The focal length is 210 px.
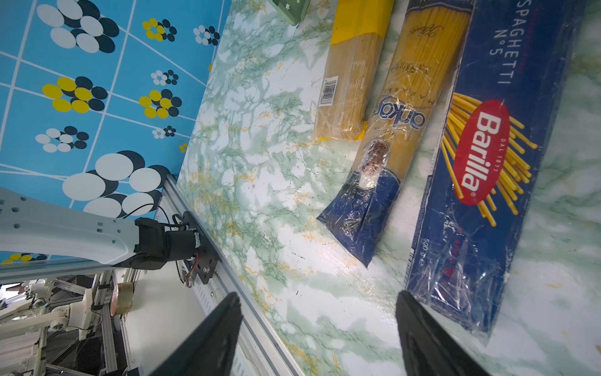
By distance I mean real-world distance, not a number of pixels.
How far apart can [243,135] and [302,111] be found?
0.558ft

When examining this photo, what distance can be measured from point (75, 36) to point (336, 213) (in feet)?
2.243

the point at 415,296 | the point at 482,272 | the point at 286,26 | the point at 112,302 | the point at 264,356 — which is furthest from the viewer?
the point at 112,302

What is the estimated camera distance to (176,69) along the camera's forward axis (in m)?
0.608

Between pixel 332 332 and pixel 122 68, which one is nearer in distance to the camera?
pixel 332 332

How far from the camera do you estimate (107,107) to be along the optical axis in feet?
1.762

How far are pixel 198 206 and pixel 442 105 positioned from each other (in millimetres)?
557

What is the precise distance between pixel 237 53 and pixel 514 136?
0.563 metres

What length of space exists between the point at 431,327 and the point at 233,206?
1.426 ft

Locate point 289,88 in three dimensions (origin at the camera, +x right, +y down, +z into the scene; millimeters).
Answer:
(-52, -161, 384)

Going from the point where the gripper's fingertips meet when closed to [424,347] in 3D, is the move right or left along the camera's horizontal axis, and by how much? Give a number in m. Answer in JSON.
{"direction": "right", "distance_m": 0.036}

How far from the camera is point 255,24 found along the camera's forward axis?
48.3cm

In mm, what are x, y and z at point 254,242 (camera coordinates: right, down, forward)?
(-116, 104, 388)

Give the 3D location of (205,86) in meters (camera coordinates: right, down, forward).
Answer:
(-0.363, -0.292, 0.676)

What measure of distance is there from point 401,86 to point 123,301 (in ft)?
3.383

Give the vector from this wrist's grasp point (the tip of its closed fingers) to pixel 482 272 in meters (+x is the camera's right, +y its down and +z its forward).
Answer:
(0.129, 0.015, 0.069)

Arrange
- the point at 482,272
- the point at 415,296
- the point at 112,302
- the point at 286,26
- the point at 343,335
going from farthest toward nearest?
the point at 112,302
the point at 286,26
the point at 343,335
the point at 415,296
the point at 482,272

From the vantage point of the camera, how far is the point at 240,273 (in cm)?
40.1

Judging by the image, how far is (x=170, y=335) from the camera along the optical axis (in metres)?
0.538

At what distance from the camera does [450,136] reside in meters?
0.188

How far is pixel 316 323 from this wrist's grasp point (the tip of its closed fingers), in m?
0.234

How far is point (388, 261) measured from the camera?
0.795 ft

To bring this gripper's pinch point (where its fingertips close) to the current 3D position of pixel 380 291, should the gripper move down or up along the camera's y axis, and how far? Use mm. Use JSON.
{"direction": "down", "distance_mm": 68}

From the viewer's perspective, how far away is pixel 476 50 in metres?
0.185

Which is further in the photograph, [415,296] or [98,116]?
[98,116]

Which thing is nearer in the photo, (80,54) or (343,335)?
(343,335)

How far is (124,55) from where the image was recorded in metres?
0.524
